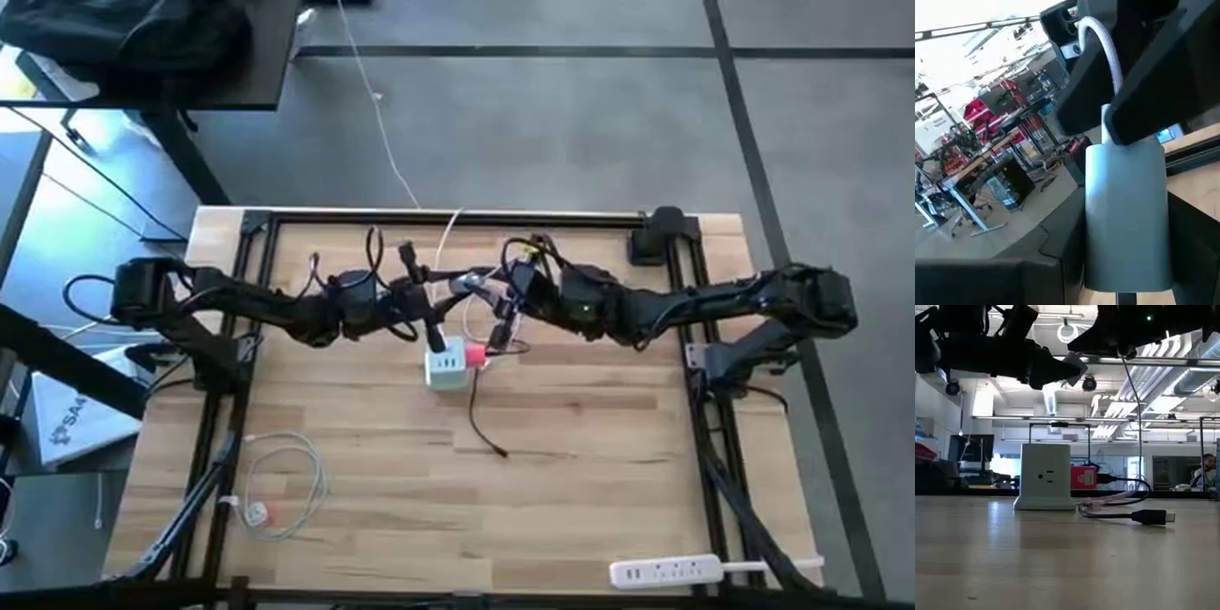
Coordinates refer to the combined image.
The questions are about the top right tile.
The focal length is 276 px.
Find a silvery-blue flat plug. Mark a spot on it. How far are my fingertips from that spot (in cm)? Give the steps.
Where the fingertips would meet: pixel (1125, 202), depth ≈ 11.0 cm
Silvery-blue flat plug: pixel (1125, 211), depth ≈ 8.4 cm
Forward = object depth - fingertip depth = 8.4 - 11.0 = -2.6 cm
Right of the fingertips ≈ -0.2 cm
Down from the fingertips ≈ -0.2 cm
Straight-line distance = √(forward² + right² + down²) = √((-2.6)² + (-0.2)² + (-0.2)²) = 2.6 cm
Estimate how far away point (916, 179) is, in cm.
341.2
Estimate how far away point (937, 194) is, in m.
3.373
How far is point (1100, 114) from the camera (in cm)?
10.8
